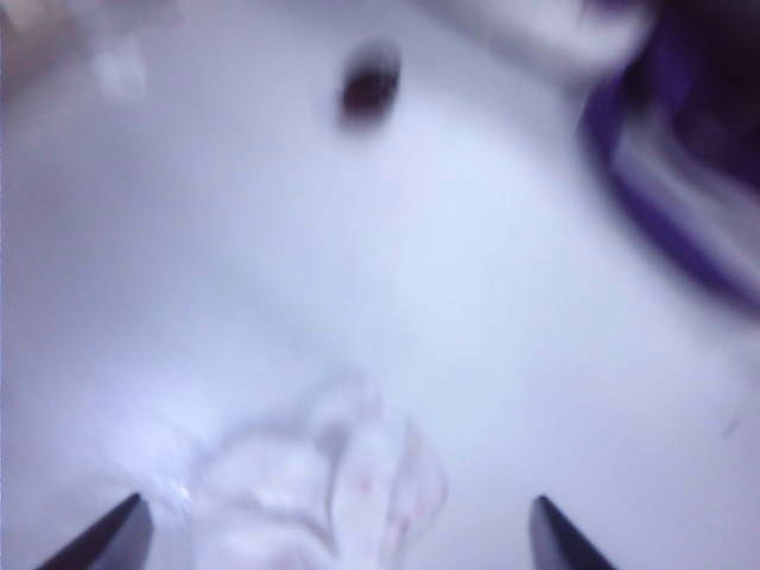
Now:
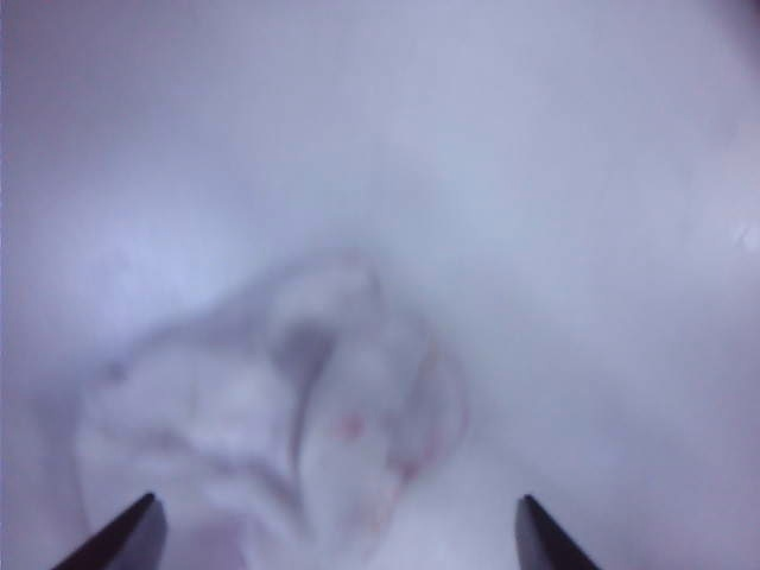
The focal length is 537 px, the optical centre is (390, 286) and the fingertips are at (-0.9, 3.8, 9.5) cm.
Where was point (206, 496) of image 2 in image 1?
[267, 537]
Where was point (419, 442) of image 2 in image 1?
[413, 502]
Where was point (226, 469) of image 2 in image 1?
[281, 518]
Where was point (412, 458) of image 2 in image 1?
[406, 515]
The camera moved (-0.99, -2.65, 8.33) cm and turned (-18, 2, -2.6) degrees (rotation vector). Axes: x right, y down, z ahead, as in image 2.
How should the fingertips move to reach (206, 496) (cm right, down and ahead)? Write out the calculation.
Same point in image 1: (267, 537)
Lens distortion: small
Corrected for the turn = (267, 537) rotated by (18, -2, 2.6) degrees = (252, 348)
Disparity in y = 348 − 496 = -148 px
Pixels from centre = 348 − 286 = 62 px
Depth = (focal length × move down − pixels from centre × move ahead) / disparity = (537 × (-2.65) − 62 × 8.33) / (-148) = (-1423.05 − 516.46) / (-148) = -1939.51 / (-148) = 13.1 cm
Right of the camera = (x − centre x) × depth / focal length = (206 − 390) × 13.1 / 537 = -4.5 cm
Down from the camera = (y − centre y) × depth / focal length = (496 − 286) × 13.1 / 537 = 5.1 cm
From the fingertips = (right, down, depth) − fingertips = (-4.5, 5.1, 13.1) − (-0.9, 3.8, 9.5) = (-3.6, 1.3, 3.6) cm
If I closed now, would that point be between the fingertips? no
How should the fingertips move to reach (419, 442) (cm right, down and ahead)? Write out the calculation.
Same point in image 1: (413, 502)
Lens distortion: small
Corrected for the turn = (413, 502) rotated by (18, -2, 2.6) degrees = (388, 323)
Disparity in y = 323 − 442 = -119 px
Pixels from centre = 323 − 286 = 37 px
Depth = (focal length × move down − pixels from centre × move ahead) / disparity = (537 × (-2.65) − 37 × 8.33) / (-119) = (-1423.05 − 308.21) / (-119) = -1731.26 / (-119) = 14.5 cm
Right of the camera = (x − centre x) × depth / focal length = (419 − 390) × 14.5 / 537 = 0.8 cm
Down from the camera = (y − centre y) × depth / focal length = (442 − 286) × 14.5 / 537 = 4.2 cm
From the fingertips = (right, down, depth) − fingertips = (0.8, 4.2, 14.5) − (-0.9, 3.8, 9.5) = (1.7, 0.4, 5.0) cm
If I closed now, would that point be between the fingertips? no
